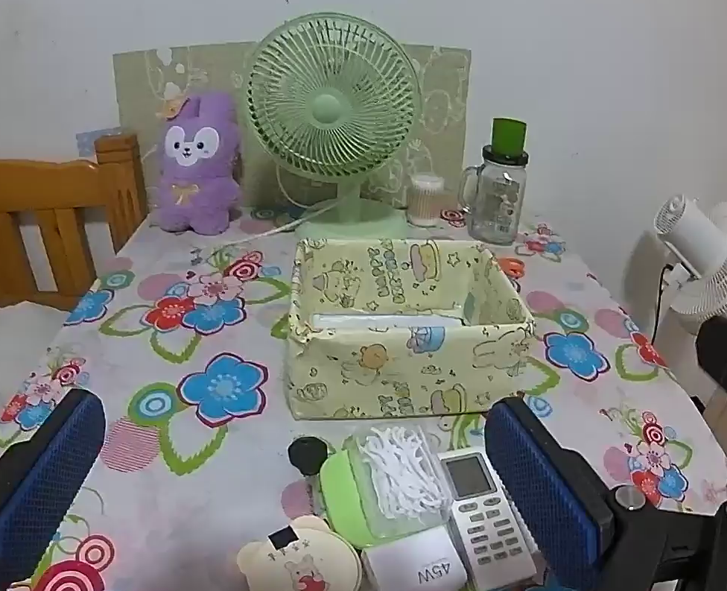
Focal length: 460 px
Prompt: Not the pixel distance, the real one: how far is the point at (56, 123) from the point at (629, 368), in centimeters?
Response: 95.5 centimetres

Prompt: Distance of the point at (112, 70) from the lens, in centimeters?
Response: 61.8 centimetres

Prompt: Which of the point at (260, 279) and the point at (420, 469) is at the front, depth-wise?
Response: The point at (420, 469)

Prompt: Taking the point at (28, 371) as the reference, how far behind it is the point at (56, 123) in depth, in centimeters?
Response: 18.2 centimetres

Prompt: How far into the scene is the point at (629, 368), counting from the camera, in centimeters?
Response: 45.7 centimetres

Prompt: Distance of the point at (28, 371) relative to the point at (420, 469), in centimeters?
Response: 48.8 centimetres

